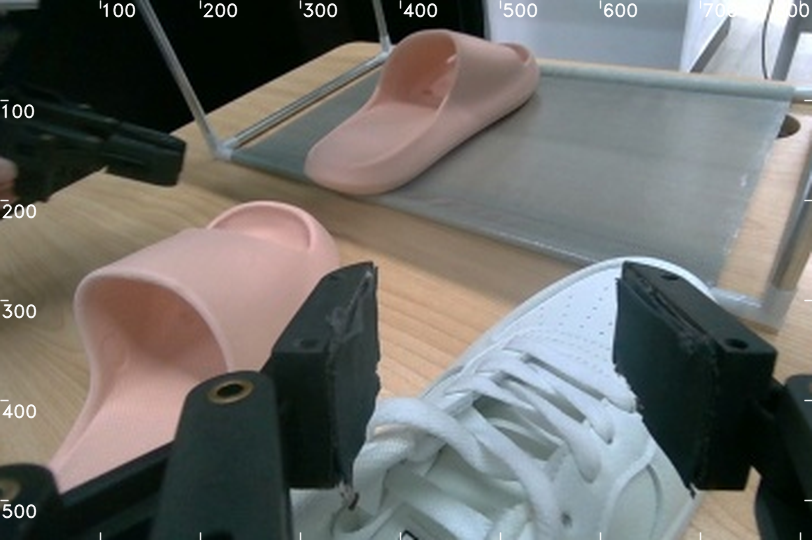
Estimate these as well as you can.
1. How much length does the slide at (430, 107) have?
Around 20.4cm.
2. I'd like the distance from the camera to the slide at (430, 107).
Around 42.1cm.
